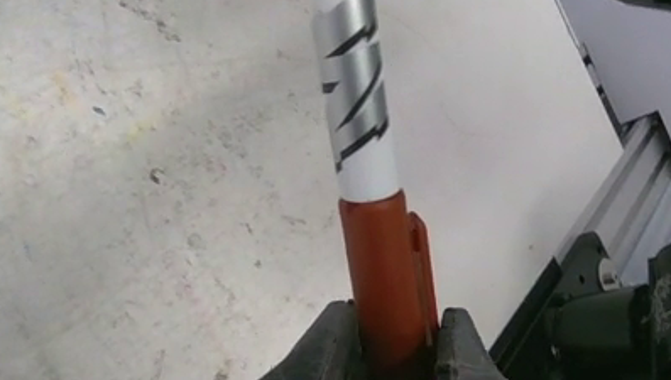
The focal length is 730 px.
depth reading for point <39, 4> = 28.2 centimeters
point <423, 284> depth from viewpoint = 12.2 centimeters
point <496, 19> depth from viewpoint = 50.6 centimeters
